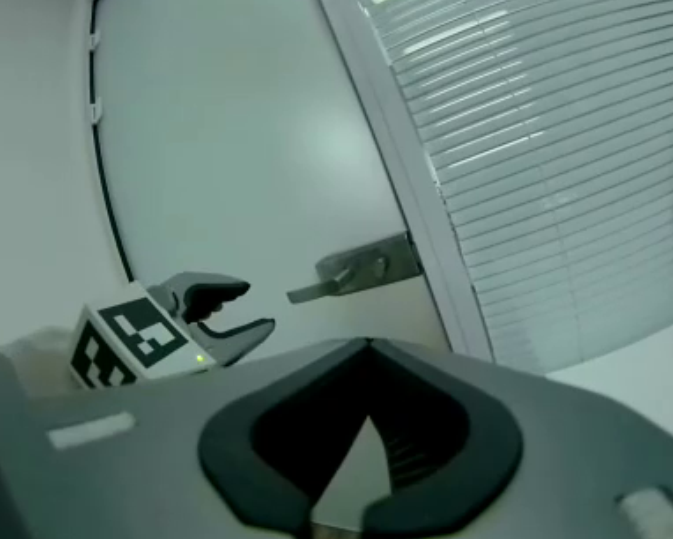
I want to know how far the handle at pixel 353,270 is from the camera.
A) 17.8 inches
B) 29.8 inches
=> A
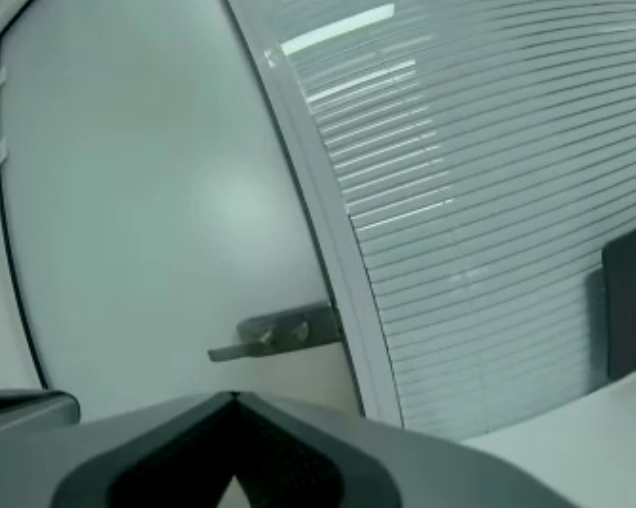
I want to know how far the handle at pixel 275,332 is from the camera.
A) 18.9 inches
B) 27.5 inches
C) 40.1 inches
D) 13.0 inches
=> A
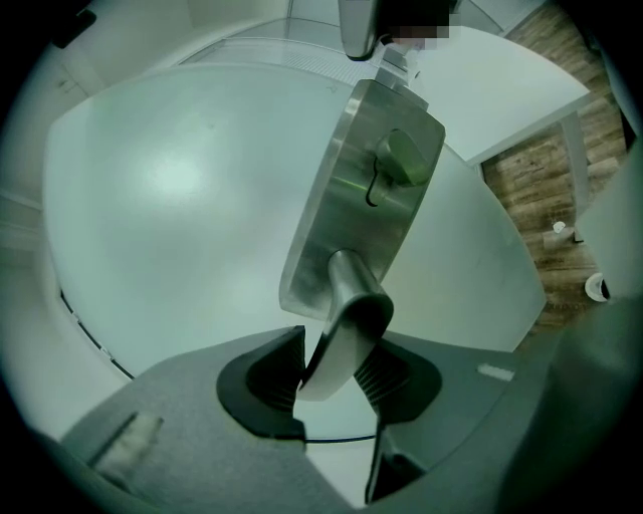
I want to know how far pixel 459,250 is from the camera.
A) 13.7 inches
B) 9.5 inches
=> B
